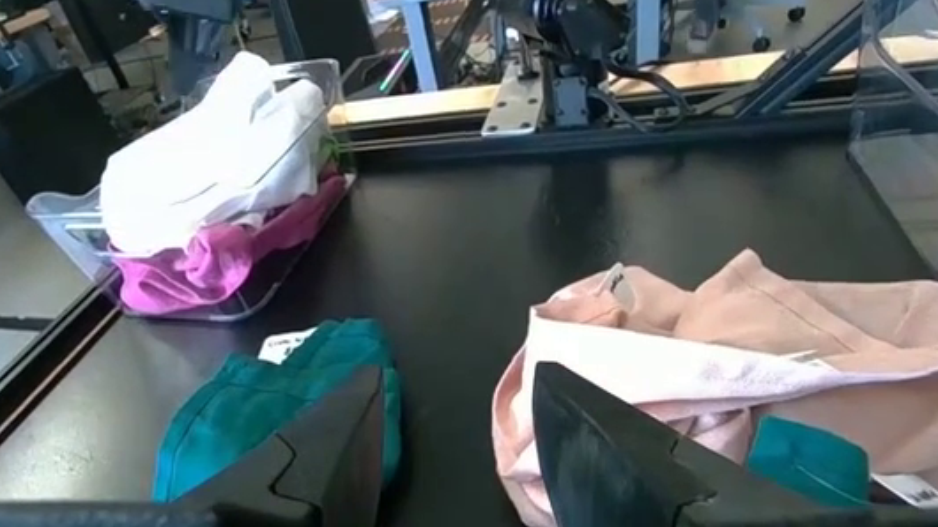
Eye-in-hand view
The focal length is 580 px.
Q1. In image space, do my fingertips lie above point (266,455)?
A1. Yes.

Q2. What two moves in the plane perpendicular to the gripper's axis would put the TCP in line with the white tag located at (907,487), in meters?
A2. Go 0.157 meters right and 0.072 meters down.

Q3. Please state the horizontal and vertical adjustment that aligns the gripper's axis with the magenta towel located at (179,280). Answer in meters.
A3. Shift 0.183 meters left and 0.081 meters down.

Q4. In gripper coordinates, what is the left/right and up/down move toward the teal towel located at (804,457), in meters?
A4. Move 0.124 meters right and 0.065 meters down.

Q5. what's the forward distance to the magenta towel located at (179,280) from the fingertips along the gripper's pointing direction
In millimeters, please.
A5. Close to 301 millimeters.

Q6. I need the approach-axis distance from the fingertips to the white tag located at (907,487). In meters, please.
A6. Looks like 0.062 meters.

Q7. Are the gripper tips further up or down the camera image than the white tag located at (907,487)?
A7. In the camera image, the gripper tips appear further up.

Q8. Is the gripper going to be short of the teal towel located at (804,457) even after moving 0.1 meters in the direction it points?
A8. No

